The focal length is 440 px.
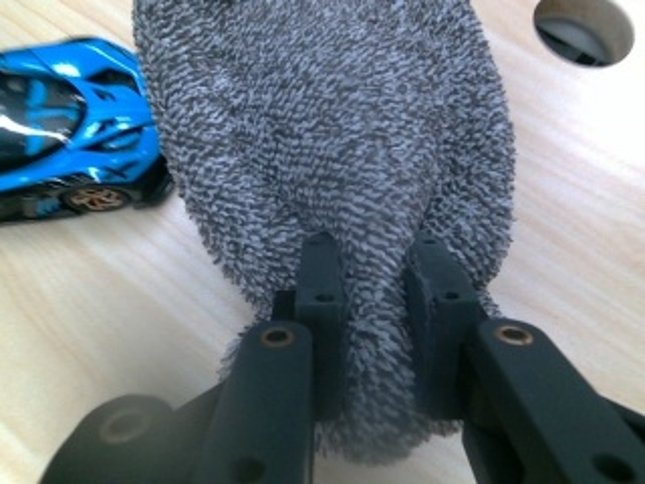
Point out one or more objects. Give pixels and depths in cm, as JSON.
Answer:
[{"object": "car", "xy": [15, 130], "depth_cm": 15.6}, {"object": "cloth", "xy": [337, 130], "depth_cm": 10.4}]

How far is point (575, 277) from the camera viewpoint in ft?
0.562

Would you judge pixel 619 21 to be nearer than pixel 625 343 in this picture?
No

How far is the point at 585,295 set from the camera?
0.554ft

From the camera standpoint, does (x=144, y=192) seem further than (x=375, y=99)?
Yes

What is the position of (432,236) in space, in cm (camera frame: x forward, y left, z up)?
(9.7, -2.5, 0.1)

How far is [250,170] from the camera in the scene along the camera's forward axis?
102mm

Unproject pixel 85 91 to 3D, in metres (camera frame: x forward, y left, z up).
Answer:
(0.167, 0.090, 0.057)

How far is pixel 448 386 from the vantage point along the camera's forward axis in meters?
0.078

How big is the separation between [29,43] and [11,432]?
0.544 feet

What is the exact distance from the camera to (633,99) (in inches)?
7.86

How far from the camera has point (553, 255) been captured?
0.570 feet

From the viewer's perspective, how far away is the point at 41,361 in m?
0.156

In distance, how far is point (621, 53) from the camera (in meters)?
0.217

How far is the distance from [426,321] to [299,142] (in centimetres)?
5.1

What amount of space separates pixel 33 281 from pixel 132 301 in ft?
0.126

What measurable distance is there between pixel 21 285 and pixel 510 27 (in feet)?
0.795
